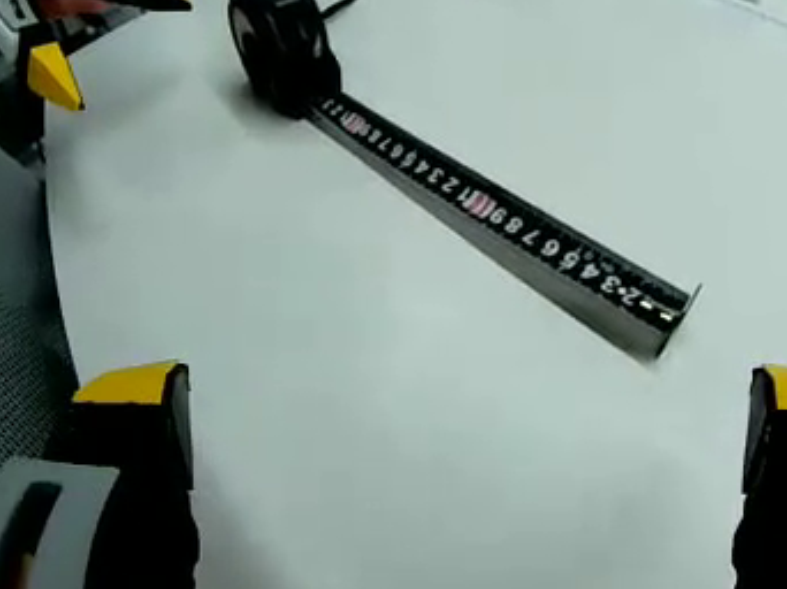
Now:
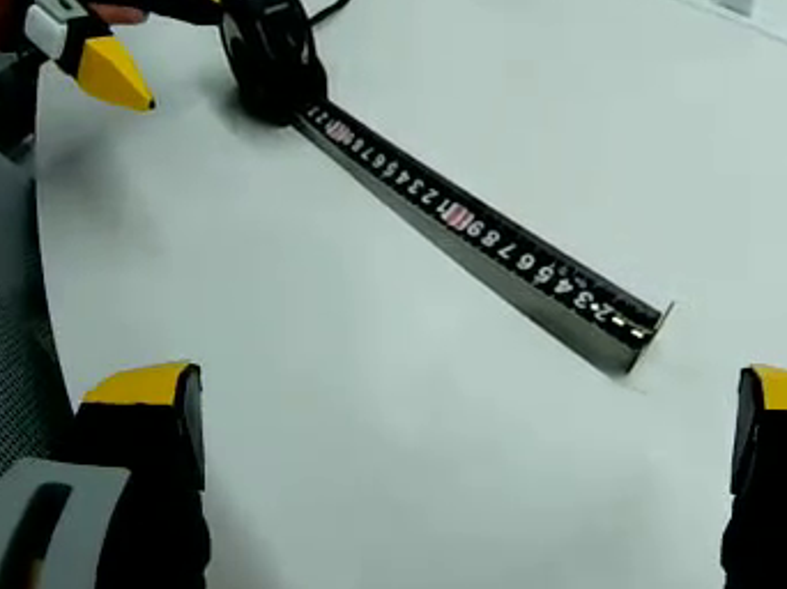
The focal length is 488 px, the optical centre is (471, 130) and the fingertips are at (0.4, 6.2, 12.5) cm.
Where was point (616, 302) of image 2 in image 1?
[643, 285]
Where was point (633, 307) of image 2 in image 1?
[661, 289]
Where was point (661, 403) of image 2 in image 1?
[685, 389]
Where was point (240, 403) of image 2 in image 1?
[241, 399]
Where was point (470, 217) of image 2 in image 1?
[492, 204]
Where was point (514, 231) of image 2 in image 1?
[538, 217]
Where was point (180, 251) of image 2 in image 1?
[186, 246]
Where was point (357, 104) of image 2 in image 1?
[371, 96]
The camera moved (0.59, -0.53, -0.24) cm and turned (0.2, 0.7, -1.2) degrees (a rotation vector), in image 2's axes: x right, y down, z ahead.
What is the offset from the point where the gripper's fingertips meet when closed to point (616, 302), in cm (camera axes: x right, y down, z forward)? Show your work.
Match in image 1: (643, 285)
Lens distortion: too large to triangulate
Depth ~ 17.6 cm
Right of the camera ~ 5.6 cm
Down from the camera ~ 6.7 cm
From the fingertips = (right, down, depth) - fingertips = (5.6, 6.7, 17.6) - (0.4, 6.2, 12.5) = (5.2, 0.5, 5.1) cm
Between the fingers? no
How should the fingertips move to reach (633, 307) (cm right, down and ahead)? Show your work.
Match in image 1: (661, 289)
Lens distortion: too large to triangulate
Depth ~ 17.4 cm
Right of the camera ~ 6.3 cm
Down from the camera ~ 6.9 cm
From the fingertips = (right, down, depth) - fingertips = (6.3, 6.9, 17.4) - (0.4, 6.2, 12.5) = (5.9, 0.7, 4.9) cm
Between the fingers? no
